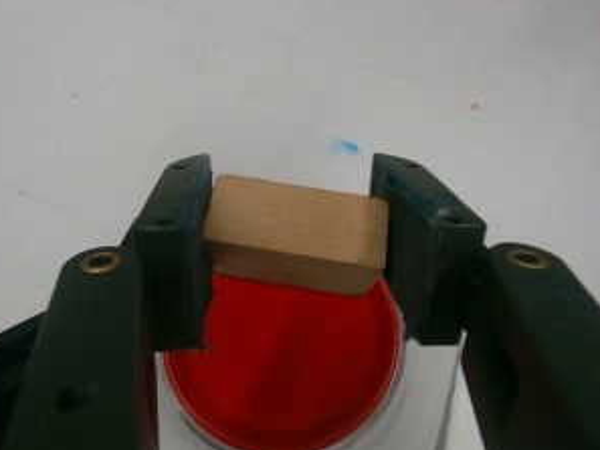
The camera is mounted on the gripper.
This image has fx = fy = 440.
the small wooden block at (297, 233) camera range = 8.8 cm
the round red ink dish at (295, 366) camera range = 13.6 cm
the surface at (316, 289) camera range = 10.0 cm
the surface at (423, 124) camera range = 19.1 cm
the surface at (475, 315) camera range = 7.8 cm
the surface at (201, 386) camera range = 13.2 cm
